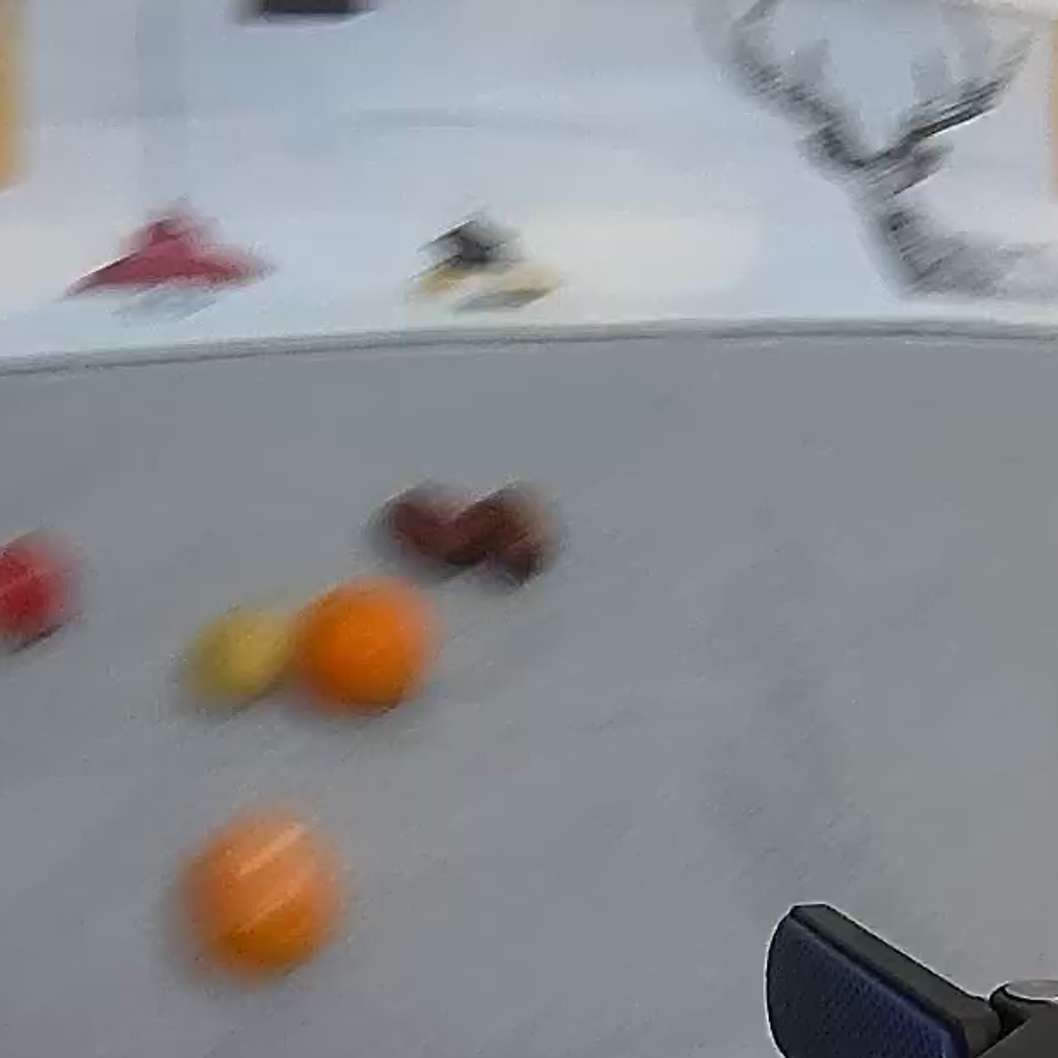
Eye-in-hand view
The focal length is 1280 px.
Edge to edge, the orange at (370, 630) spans thirty-seven millimetres.
